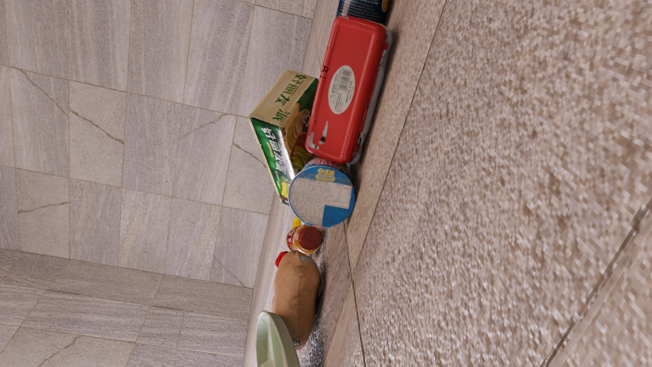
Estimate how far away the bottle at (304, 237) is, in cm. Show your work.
Opposite edges: (286, 239), (322, 239)
Physical size ≈ 7.3 cm
Size in pixels = 322 - 286 = 36 px
Focal length ≈ 470 px
Depth = focal length * physical size / size in pixels = 470 * 7.3 / 36 = 95.3 cm
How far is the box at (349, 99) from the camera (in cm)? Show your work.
Opposite edges: (367, 19), (331, 161)
Physical size ≈ 20.9 cm
Size in pixels = sqrt((367 - 331)^2 + (161 - 19)^2) = 146 px
Depth = focal length * physical size / size in pixels = 470 * 20.9 / 146 = 67.3 cm
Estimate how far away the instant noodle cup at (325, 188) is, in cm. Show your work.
Opposite edges: (319, 157), (319, 227)
Physical size ≈ 10.7 cm
Size in pixels = 227 - 157 = 70 px
Depth = focal length * physical size / size in pixels = 470 * 10.7 / 70 = 71.8 cm
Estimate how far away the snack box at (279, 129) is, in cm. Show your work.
Opposite edges: (296, 71), (281, 202)
Physical size ≈ 22.2 cm
Size in pixels = sqrt((296 - 281)^2 + (202 - 71)^2) = 132 px
Depth = focal length * physical size / size in pixels = 470 * 22.2 / 132 = 79.0 cm
